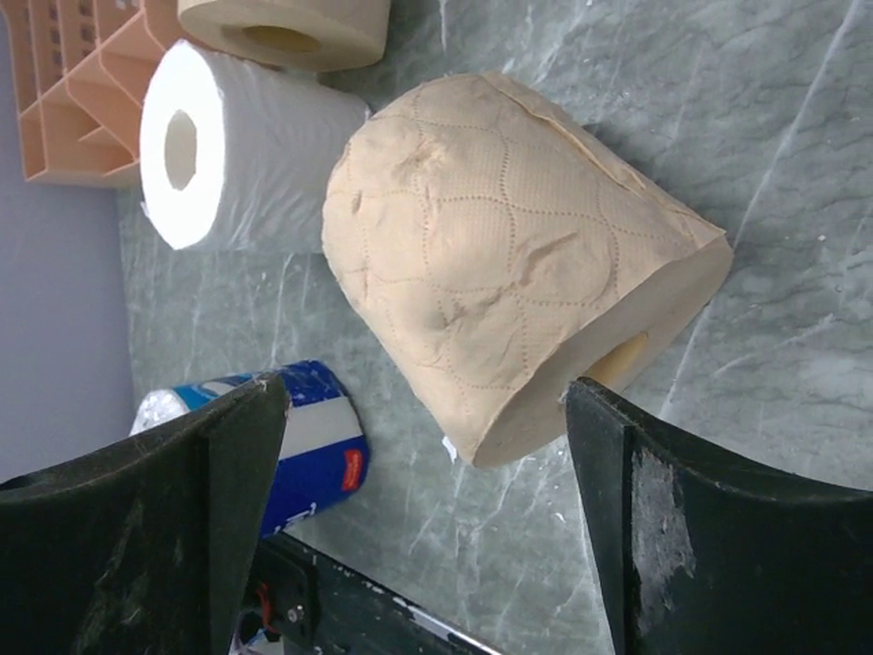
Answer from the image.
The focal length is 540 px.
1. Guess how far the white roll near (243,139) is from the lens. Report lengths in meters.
About 0.255 meters.
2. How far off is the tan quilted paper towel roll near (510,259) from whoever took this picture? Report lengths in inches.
About 5.9 inches.
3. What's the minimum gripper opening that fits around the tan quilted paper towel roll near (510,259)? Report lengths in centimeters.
About 10.1 centimeters.
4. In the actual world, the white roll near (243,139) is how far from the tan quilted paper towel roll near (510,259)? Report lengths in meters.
About 0.170 meters.
